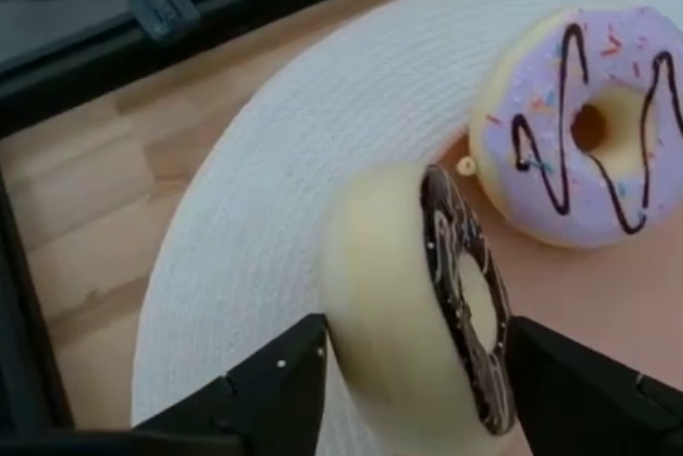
Question: Does the end effector need a leftward or rightward shift to align with the purple donut at column 595, row 120? Reply in plain English.
Answer: Easy: right.

Question: What is the chocolate donut at column 446, row 328's position relative to the fingertips, in the tool frame? (in millimetres) Reply in plain English.
Answer: About 4 mm to the right, 11 mm up and 13 mm back.

Question: If the gripper moves 100 mm in the direction it points, is it still short of the purple donut at column 595, row 120, or not? Yes or no?
Answer: No

